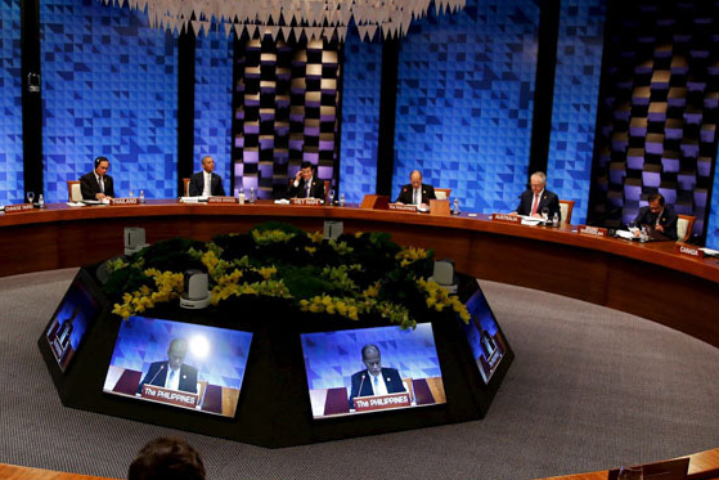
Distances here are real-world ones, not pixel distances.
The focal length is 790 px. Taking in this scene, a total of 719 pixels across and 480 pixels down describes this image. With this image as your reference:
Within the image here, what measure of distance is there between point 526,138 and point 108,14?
607cm

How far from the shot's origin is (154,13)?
586 cm

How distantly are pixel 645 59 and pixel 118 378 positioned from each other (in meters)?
8.42

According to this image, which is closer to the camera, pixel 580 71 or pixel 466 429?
pixel 466 429

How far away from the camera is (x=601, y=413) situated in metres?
5.51

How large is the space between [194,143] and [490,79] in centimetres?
431

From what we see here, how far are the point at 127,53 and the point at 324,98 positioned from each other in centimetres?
292

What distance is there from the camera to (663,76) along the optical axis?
10.6 meters

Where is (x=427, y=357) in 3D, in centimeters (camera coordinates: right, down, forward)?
(43, 76, 518)

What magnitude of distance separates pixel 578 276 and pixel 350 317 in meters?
4.38

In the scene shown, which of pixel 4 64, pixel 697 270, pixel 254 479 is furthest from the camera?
pixel 4 64

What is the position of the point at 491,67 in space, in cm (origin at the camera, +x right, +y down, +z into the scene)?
(183, -241, 1153)

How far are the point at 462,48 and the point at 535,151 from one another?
182 cm

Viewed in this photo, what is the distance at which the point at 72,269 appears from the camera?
8699 mm

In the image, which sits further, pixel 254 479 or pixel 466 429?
pixel 466 429

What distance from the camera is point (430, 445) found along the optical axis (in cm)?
484

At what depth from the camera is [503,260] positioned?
9.14m

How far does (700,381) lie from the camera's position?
6.32 meters

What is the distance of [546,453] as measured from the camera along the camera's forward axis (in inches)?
190

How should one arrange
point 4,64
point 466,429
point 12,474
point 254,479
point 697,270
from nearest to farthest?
point 12,474
point 254,479
point 466,429
point 697,270
point 4,64

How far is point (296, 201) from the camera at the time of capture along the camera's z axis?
382 inches

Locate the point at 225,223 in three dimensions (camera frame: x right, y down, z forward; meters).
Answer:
(-1.61, -0.20, 9.42)

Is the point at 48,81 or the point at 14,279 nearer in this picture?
the point at 14,279
